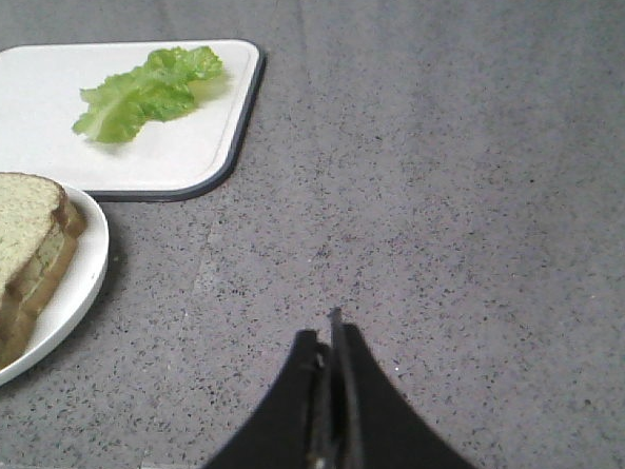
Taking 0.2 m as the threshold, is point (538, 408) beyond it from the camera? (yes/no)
yes

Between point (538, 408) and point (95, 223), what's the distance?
approximately 0.306 m

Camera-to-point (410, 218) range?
approximately 0.370 m

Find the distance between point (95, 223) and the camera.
approximately 0.373 m

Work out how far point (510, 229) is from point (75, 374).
approximately 0.291 m

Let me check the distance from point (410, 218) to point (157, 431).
approximately 0.211 m

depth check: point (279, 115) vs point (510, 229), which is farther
point (279, 115)

